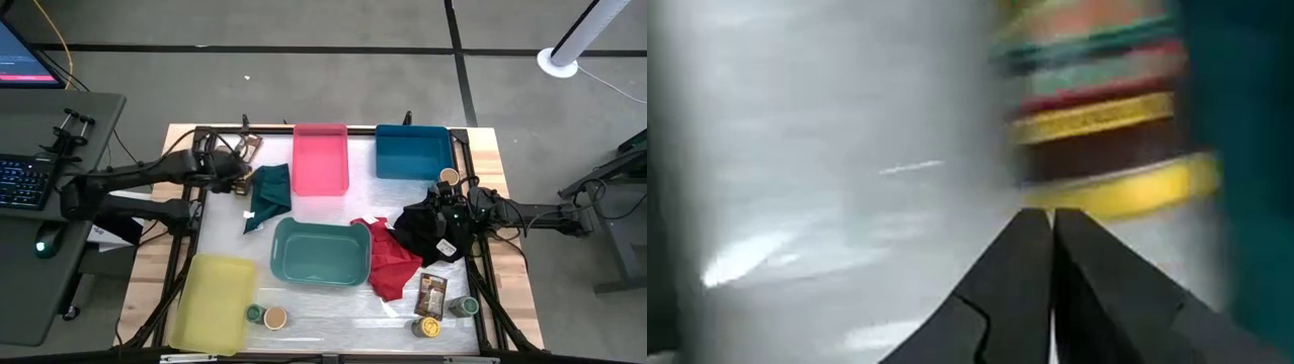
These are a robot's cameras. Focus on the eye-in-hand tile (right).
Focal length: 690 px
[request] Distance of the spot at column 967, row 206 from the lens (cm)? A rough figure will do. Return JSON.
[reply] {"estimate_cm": 22}
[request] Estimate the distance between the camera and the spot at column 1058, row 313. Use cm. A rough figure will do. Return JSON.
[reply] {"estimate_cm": 9}
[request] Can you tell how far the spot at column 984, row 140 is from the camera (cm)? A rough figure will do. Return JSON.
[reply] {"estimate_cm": 22}
